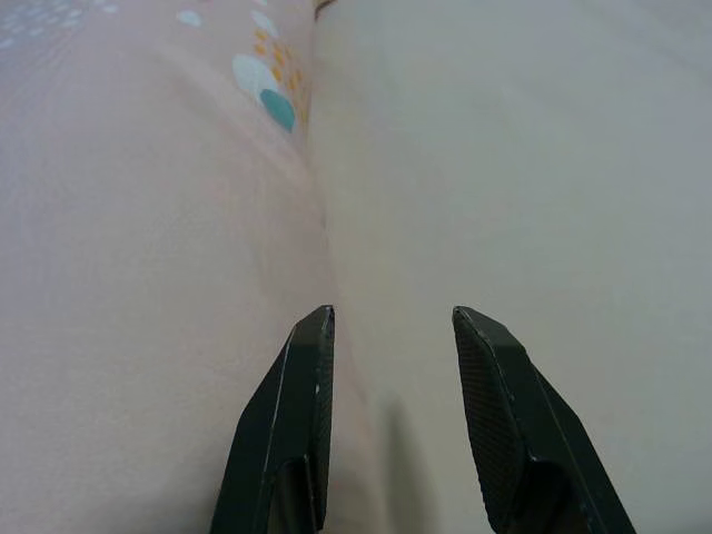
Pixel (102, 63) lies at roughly sixteen centimetres from the camera.
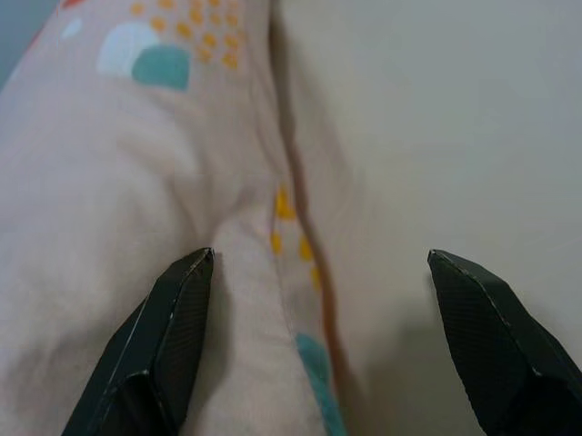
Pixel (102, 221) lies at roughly ten centimetres from the camera.
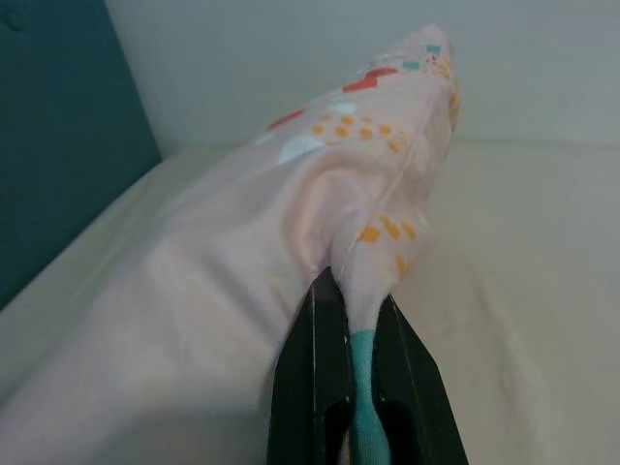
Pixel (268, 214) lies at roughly twelve centimetres from the camera.
